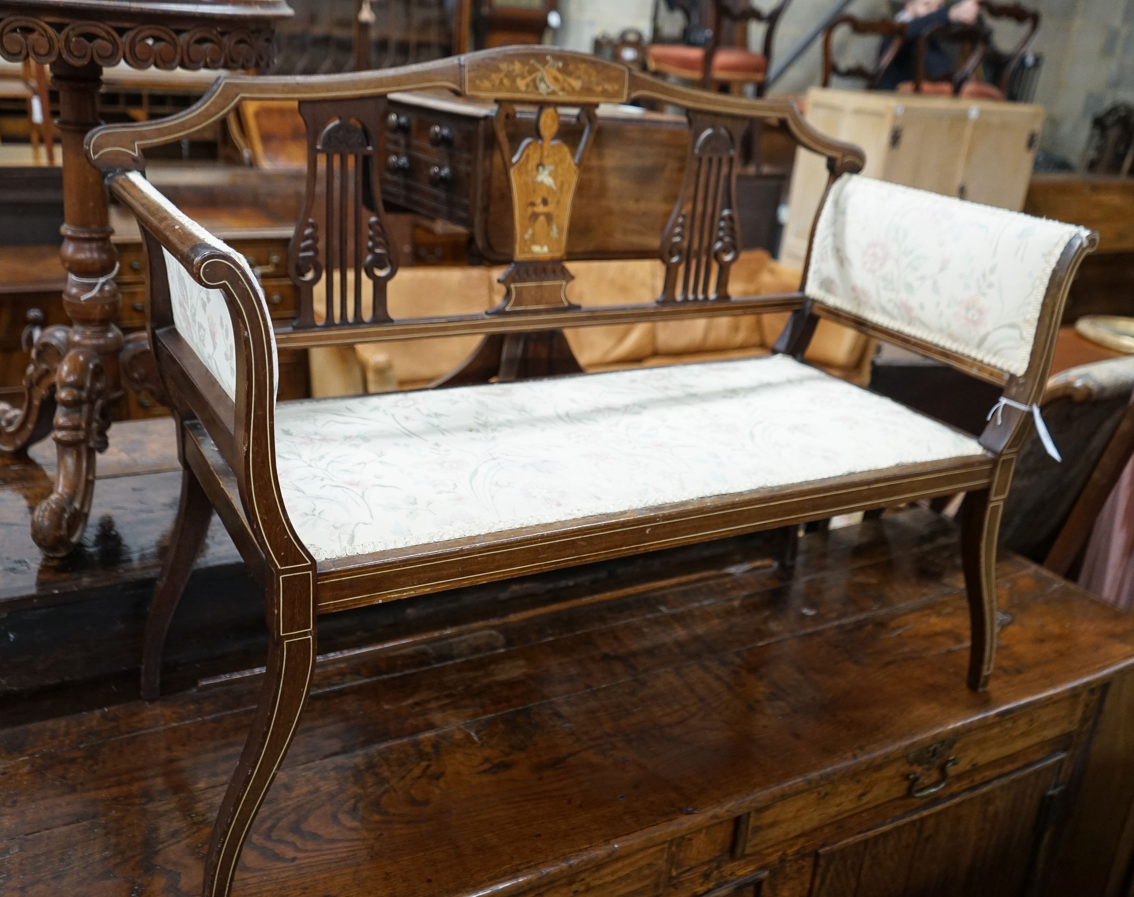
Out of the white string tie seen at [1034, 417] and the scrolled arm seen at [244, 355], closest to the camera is the scrolled arm.
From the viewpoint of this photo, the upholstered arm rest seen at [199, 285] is 1.70 m away.
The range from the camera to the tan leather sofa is 3.93 m.
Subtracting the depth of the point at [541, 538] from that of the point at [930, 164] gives 2.84 m.
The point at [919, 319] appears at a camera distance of 2.27 m.
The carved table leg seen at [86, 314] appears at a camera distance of 2.19 m.
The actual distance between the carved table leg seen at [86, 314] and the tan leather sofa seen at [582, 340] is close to 1.87 m.
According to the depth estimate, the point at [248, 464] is 1.64 m from the camera.
